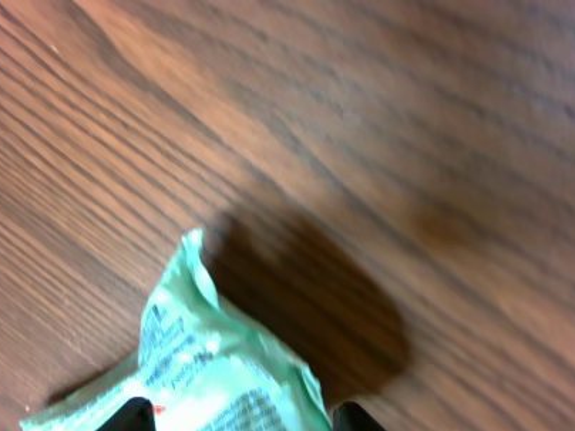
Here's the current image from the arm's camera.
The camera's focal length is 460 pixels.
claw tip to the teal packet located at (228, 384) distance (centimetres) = 3
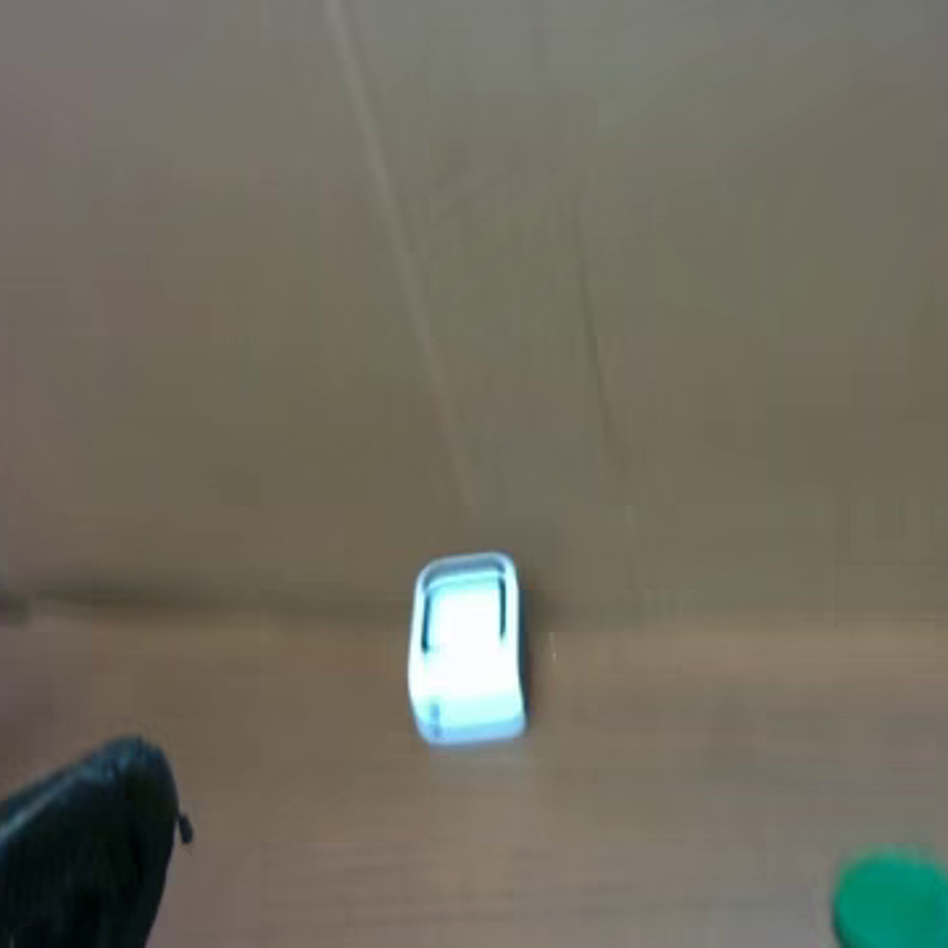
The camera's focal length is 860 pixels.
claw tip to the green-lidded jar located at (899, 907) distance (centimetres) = 42
